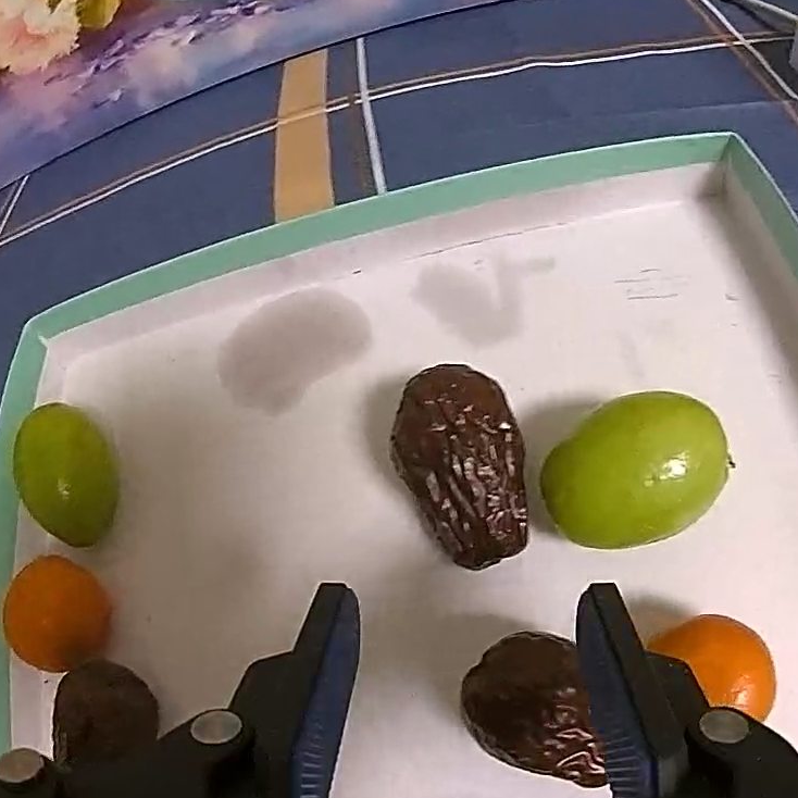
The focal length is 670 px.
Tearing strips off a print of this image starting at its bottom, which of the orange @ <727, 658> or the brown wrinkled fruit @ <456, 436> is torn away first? the orange
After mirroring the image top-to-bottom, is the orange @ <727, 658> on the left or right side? right
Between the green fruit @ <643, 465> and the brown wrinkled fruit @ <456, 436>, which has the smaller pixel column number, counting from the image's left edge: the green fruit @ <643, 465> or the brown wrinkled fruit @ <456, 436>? the brown wrinkled fruit
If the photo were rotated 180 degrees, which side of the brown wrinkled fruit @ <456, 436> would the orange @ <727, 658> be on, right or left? left
